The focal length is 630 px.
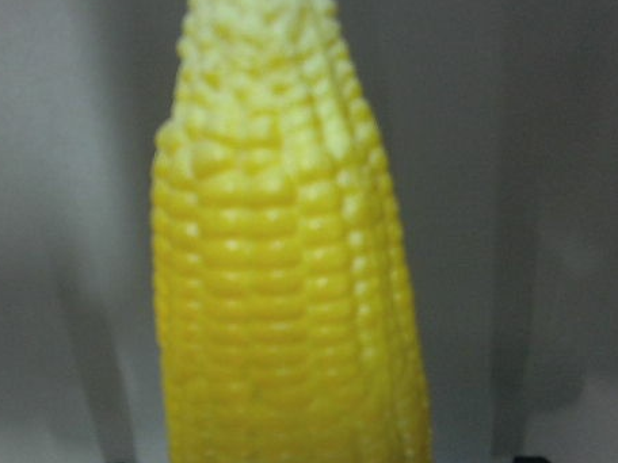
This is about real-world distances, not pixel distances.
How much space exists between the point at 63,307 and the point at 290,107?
0.255 feet

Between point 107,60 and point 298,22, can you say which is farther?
point 107,60

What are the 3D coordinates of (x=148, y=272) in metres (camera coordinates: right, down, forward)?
(-0.034, 0.009, 0.132)

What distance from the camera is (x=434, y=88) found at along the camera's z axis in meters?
0.124

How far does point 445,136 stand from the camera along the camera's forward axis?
127 mm

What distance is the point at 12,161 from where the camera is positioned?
0.122 metres

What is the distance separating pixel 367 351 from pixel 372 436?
0.54 inches

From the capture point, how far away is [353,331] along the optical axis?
0.092 m

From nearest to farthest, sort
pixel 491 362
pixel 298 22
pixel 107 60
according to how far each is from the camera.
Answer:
1. pixel 298 22
2. pixel 107 60
3. pixel 491 362

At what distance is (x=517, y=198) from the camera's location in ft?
0.437

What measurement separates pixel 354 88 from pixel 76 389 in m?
0.095

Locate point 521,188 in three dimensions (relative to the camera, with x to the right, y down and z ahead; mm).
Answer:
(43, -9, 132)

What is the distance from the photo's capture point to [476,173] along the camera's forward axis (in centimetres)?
13.1

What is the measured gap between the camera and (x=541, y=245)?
137 millimetres

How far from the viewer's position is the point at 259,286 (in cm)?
8.7

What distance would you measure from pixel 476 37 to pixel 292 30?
5.0 centimetres

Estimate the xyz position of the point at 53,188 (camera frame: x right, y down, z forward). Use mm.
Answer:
(-52, -9, 124)

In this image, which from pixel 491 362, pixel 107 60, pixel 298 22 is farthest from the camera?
pixel 491 362

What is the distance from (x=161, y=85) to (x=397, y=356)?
0.067m

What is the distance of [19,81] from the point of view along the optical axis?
11.7 cm

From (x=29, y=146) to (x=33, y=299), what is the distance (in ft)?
0.111

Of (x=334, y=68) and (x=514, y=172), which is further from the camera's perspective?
(x=514, y=172)

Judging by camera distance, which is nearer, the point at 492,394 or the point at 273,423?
the point at 273,423
